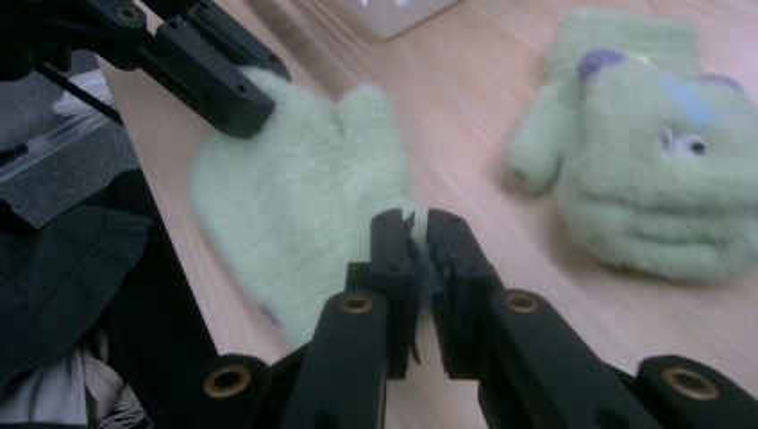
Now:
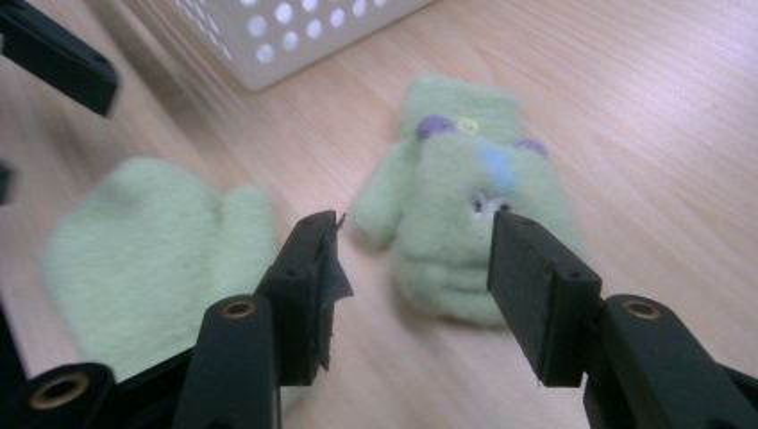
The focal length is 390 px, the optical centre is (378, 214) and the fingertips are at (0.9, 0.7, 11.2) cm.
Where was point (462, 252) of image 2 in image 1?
[650, 193]
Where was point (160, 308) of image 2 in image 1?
[296, 224]
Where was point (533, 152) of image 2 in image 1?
[725, 87]
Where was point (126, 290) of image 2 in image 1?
[265, 210]
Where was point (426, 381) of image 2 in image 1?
[592, 336]
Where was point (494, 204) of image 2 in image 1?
[683, 142]
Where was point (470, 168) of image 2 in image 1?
[657, 100]
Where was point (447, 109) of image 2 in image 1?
[612, 44]
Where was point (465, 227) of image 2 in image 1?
[655, 165]
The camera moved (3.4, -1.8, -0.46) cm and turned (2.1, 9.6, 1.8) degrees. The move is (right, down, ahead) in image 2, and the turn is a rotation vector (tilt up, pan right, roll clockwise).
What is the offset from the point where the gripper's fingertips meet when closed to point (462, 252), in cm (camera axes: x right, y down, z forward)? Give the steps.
Same point in image 1: (650, 193)
Lens distortion: small
Corrected for the turn = (650, 193) rotated by (-2.1, -9.6, -1.8) degrees = (561, 202)
Shift in x = 561 - 462 = 99 px
Pixels from centre = 561 - 378 = 183 px
Depth = (focal length * move right - pixels from centre * move ahead) / shift = (390 * 3.4 - 183 * (-0.46)) / 99 = (1326 - (-84.18)) / 99 = 1410.18 / 99 = 14.2 cm
Right of the camera = (x - centre x) * depth / focal length = (462 - 378) * 14.2 / 390 = 3.1 cm
Down from the camera = (y - centre y) * depth / focal length = (252 - 214) * 14.2 / 390 = 1.4 cm
From the fingertips = (right, down, depth) - fingertips = (3.1, 1.4, 14.2) - (0.9, 0.7, 11.2) = (2.2, 0.7, 3.0) cm
Would the fingertips close on that exact spot? no
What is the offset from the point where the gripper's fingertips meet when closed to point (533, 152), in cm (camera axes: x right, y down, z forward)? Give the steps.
Same point in image 1: (725, 87)
Lens distortion: small
Corrected for the turn = (725, 87) rotated by (-2.1, -9.6, -1.8) degrees = (616, 108)
Shift in x = 616 - 533 = 83 px
Pixels from centre = 616 - 378 = 238 px
Depth = (focal length * move right - pixels from centre * move ahead) / shift = (390 * 3.4 - 238 * (-0.46)) / 83 = (1326 - (-109.48)) / 83 = 1435.48 / 83 = 17.3 cm
Right of the camera = (x - centre x) * depth / focal length = (533 - 378) * 17.3 / 390 = 6.9 cm
Down from the camera = (y - centre y) * depth / focal length = (152 - 214) * 17.3 / 390 = -2.8 cm
From the fingertips = (right, down, depth) - fingertips = (6.9, -2.8, 17.3) - (0.9, 0.7, 11.2) = (6.0, -3.5, 6.1) cm
Would the fingertips close on that exact spot? no
